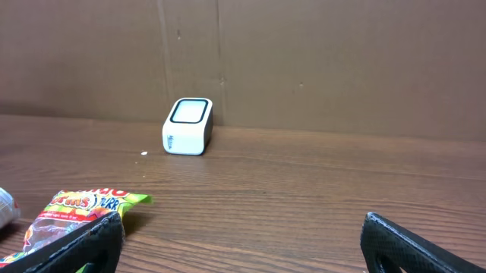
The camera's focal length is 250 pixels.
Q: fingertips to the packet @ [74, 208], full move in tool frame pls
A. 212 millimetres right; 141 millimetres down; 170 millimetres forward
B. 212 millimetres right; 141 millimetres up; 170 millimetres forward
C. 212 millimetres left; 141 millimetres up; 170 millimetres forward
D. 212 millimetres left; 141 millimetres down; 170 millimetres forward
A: D. 212 millimetres left; 141 millimetres down; 170 millimetres forward
